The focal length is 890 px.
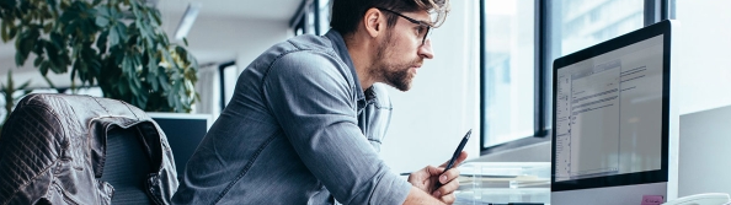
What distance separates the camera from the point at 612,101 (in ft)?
5.57

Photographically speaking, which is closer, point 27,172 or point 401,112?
point 27,172

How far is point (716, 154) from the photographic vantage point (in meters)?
1.87

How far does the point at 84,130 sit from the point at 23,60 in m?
3.28

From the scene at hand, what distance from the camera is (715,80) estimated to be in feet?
7.29

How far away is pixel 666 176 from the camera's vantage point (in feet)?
4.92

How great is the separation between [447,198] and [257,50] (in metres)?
7.65

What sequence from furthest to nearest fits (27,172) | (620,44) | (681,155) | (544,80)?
(544,80), (681,155), (620,44), (27,172)

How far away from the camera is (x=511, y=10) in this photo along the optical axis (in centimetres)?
401

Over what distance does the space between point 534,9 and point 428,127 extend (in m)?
0.71

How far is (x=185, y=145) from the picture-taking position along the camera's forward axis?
294cm

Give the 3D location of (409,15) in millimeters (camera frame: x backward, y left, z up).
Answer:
(-1800, -89, 178)

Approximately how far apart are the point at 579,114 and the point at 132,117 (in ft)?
2.92

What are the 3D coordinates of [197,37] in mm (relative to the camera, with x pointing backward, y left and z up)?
(-9237, 1745, 678)

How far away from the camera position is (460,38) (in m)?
3.93

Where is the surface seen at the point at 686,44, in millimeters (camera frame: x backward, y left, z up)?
(-2304, -840, 152)

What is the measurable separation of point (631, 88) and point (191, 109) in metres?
3.17

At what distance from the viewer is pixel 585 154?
179 centimetres

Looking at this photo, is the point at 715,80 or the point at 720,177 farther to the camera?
the point at 715,80

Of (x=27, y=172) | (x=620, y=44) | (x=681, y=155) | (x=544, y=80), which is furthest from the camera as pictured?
(x=544, y=80)

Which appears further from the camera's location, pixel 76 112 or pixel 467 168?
pixel 467 168

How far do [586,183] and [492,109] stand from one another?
2.38 meters

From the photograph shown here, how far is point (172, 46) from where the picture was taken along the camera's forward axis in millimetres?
4649
